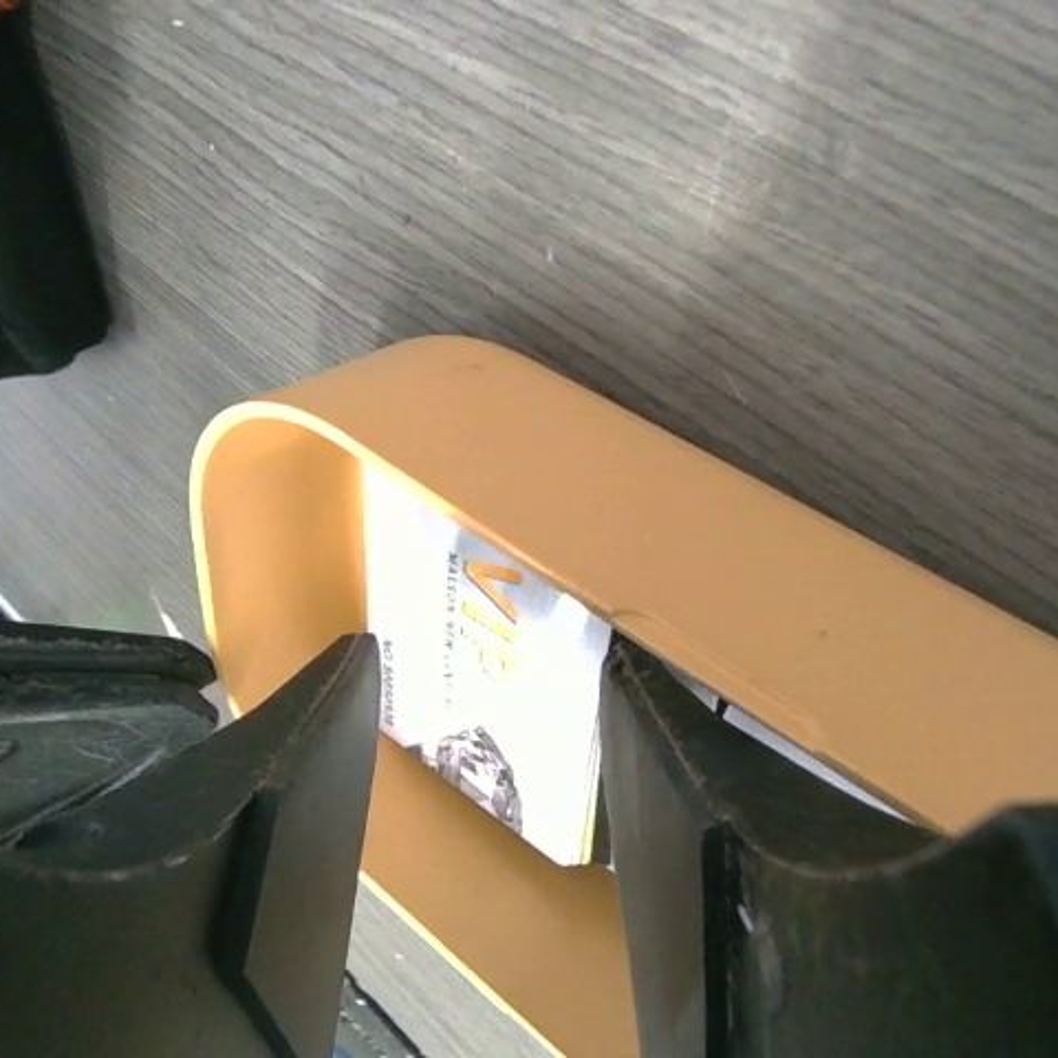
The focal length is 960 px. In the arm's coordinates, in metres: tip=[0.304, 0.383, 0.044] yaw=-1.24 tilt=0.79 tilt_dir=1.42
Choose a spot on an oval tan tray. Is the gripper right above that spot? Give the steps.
Oval tan tray: at (951, 706)
Where the gripper would land: (521, 630)
Offset right in the image ≈ 0.064 m
Offset up in the image ≈ 0.023 m, ignoring height (the point only appears below the landing spot because of the viewpoint)
Image right, in the arm's axes = (cos(yaw), sin(yaw)) = (cos(-1.24), sin(-1.24)) = (0.325, -0.946)
Image up, in the arm's axes = (-sin(yaw), cos(yaw)) = (0.946, 0.325)
Move = offset right × image right + offset up × image up = 0.064 × (0.325, -0.946) + 0.023 × (0.946, 0.325) = (0.043, -0.053) m
Target = tip + move = (0.304, 0.383) + (0.043, -0.053) = (0.347, 0.330) m
Length of the move = √(0.043² + (-0.053)²) = 0.068 m
Lined up (within 0.02 m)? 0.068 ≥ 0.02, so no
